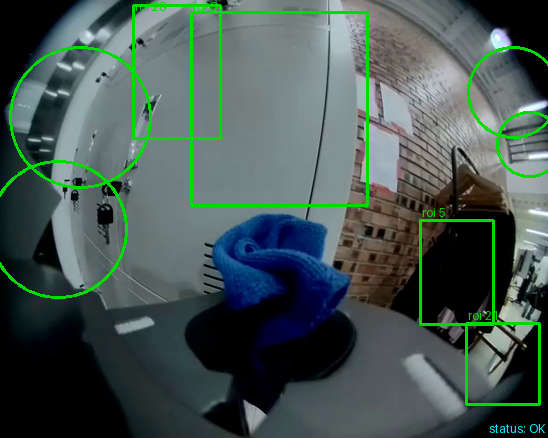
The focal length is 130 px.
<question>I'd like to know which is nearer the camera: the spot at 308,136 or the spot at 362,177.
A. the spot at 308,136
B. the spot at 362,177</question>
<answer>A. the spot at 308,136</answer>
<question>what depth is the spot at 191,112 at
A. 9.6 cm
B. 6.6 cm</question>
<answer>A. 9.6 cm</answer>
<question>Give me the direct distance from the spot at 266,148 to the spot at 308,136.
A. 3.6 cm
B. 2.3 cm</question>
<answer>A. 3.6 cm</answer>
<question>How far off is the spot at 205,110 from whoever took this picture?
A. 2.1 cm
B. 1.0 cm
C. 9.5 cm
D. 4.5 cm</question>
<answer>C. 9.5 cm</answer>
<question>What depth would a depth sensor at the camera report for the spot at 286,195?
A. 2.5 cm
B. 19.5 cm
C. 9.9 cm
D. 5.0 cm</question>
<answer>C. 9.9 cm</answer>
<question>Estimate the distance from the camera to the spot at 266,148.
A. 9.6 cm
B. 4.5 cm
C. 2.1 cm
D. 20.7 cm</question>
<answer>A. 9.6 cm</answer>
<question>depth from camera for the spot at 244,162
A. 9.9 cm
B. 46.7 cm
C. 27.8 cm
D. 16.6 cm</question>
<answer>A. 9.9 cm</answer>
